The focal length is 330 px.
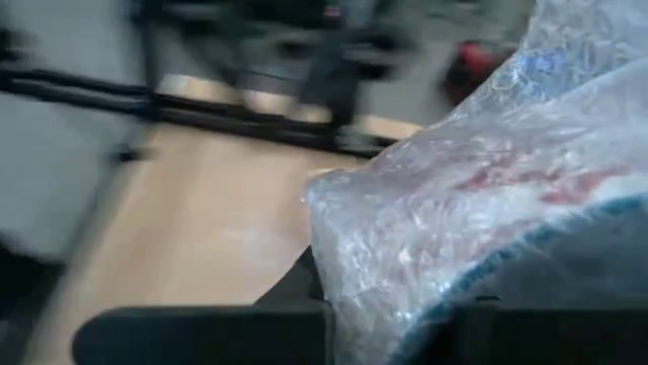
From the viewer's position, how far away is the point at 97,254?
0.431 meters

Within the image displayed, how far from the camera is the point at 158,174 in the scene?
55.6cm

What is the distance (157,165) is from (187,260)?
0.197m

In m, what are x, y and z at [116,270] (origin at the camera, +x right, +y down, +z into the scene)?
(-0.270, 0.112, 0.425)

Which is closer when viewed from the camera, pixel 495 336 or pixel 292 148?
pixel 495 336

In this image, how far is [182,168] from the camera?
1.911ft

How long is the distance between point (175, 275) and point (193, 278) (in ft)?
0.079

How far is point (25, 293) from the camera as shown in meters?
0.374

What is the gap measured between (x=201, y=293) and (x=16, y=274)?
0.690 ft

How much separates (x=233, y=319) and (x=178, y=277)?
46.8 cm

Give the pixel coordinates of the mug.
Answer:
(537,183)

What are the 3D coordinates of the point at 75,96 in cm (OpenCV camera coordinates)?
(-47.1, -16.5, 61.7)

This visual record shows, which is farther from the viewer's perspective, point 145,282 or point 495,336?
point 145,282

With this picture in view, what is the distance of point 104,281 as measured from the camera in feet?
1.342

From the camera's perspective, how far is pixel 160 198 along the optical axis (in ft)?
1.727

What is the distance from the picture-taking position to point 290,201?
0.611m

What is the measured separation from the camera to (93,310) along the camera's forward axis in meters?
0.384

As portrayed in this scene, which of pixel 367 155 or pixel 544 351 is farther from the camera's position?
pixel 367 155
